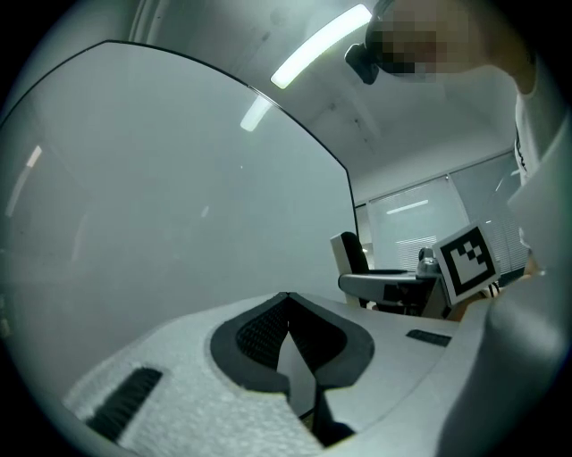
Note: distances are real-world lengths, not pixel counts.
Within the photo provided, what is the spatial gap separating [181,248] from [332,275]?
324mm

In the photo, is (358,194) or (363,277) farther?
(358,194)

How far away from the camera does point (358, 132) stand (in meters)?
1.909

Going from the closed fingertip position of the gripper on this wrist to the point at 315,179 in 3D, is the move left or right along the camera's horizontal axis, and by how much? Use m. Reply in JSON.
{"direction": "right", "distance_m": 0.077}

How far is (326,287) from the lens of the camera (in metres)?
0.299

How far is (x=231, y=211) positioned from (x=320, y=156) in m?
0.394

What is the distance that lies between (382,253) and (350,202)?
154.4cm

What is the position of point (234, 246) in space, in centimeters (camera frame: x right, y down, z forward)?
(-7.4, 2.6, 18.2)

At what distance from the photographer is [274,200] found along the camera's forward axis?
0.251 meters

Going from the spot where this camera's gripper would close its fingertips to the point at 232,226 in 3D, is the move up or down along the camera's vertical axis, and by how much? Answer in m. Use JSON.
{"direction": "up", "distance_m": 0.056}

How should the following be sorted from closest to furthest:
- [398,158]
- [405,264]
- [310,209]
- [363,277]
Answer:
[363,277], [310,209], [405,264], [398,158]

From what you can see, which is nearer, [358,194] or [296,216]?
[296,216]

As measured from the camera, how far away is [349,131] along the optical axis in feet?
6.340

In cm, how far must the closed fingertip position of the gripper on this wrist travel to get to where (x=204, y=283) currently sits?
11.6

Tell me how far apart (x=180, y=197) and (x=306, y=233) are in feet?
0.774

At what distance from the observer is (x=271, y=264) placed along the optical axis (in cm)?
21.6

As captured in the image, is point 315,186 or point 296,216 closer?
point 296,216

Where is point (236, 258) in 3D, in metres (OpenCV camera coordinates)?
(-0.071, 0.042, 0.180)

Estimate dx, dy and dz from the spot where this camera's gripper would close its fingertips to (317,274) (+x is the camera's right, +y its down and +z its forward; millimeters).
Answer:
(61, 50, 178)

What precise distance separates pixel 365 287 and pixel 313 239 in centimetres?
17.3

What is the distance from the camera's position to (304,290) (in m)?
0.251

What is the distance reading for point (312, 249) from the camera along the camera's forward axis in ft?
0.962

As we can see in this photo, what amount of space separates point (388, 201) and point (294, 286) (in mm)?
2086

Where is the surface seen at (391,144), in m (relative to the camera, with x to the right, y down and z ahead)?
(1.731, -1.393, 1.674)

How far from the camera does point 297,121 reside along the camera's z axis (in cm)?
40.0

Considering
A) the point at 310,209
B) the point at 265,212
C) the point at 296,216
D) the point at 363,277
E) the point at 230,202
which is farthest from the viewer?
the point at 310,209

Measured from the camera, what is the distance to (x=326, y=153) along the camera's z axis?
48.6 centimetres
